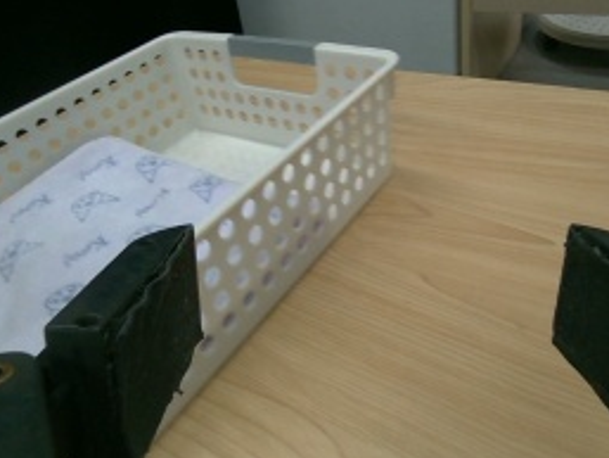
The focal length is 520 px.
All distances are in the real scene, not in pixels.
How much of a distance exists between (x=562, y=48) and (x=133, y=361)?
1974mm

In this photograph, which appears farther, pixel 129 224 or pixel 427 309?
pixel 129 224

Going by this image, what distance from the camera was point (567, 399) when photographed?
20.5 centimetres

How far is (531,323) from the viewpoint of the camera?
0.776 ft

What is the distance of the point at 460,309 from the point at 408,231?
6.7 cm

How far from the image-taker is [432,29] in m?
1.35

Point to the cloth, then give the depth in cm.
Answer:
(58, 236), 30.8 cm

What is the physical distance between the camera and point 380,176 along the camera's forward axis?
32.8 centimetres

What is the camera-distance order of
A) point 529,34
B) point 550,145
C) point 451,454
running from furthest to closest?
point 529,34
point 550,145
point 451,454

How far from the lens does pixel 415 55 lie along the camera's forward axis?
141.9 cm

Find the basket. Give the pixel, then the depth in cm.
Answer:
[306, 188], 26.3 cm

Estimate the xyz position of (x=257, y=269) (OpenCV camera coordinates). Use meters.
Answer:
(-0.022, 0.019, 0.248)

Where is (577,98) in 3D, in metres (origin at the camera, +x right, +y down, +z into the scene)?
(0.211, -0.101, 0.386)

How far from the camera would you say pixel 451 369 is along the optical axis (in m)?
0.23

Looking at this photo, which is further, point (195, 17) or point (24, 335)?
point (195, 17)

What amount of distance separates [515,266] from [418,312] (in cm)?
5.9

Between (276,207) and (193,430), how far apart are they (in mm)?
106

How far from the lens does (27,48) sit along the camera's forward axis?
1.09 metres

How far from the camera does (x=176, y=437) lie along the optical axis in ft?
0.75
